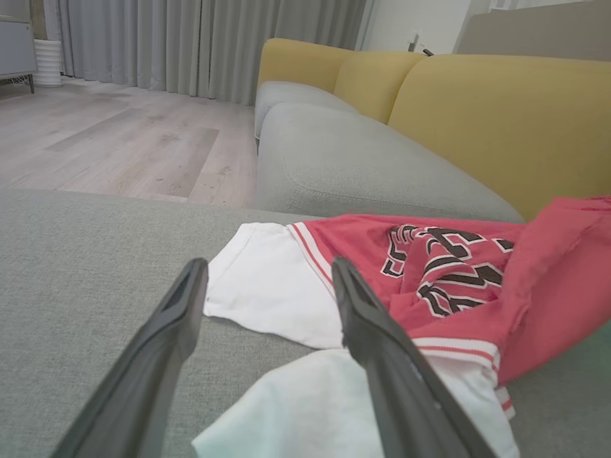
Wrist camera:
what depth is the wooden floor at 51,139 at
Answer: 141.2 cm
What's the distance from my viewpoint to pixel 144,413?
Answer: 5.6 cm
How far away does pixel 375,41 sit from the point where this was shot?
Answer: 280.6 cm
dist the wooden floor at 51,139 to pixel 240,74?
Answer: 230.9 cm
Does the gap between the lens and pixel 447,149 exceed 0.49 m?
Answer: Yes
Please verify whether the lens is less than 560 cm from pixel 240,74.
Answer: Yes
